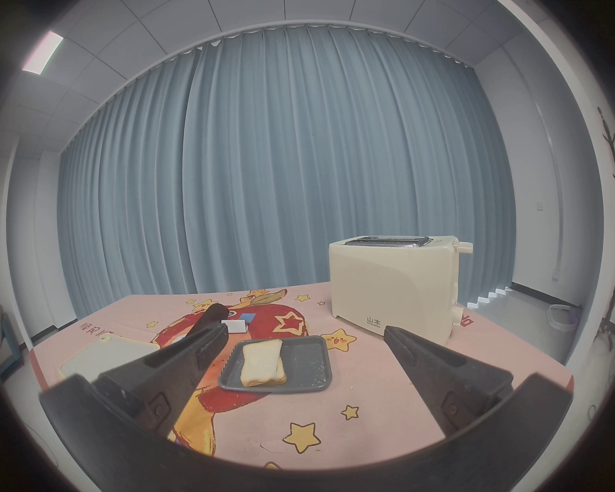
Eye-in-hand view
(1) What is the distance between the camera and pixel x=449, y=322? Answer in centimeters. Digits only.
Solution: 18.7
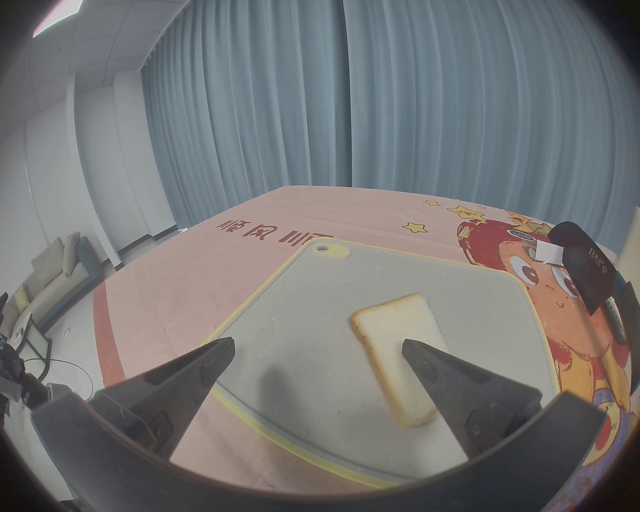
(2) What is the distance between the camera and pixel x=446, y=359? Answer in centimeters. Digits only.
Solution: 6.4
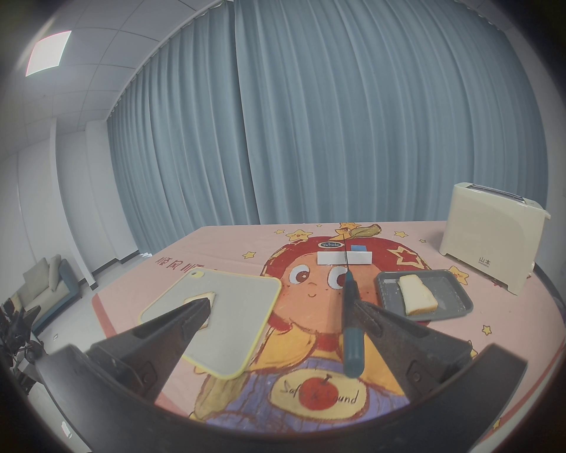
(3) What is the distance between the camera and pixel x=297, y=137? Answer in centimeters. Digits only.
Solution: 89.3
